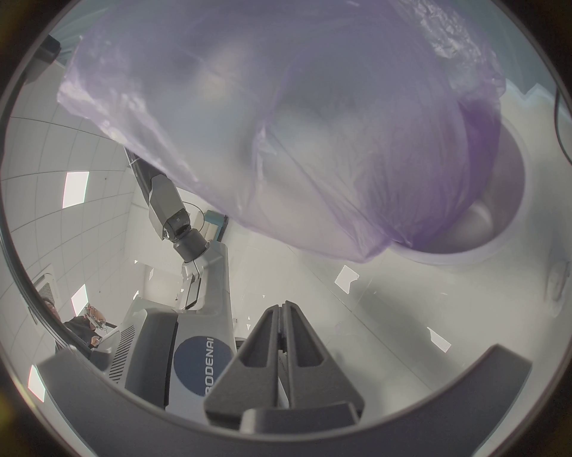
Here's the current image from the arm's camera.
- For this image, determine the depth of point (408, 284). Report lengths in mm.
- 285 mm
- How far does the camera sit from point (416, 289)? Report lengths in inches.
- 10.4 in
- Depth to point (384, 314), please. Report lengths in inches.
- 12.2 in
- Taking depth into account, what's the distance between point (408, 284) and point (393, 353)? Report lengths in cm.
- 16.8 cm
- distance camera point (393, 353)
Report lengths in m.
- 0.244 m
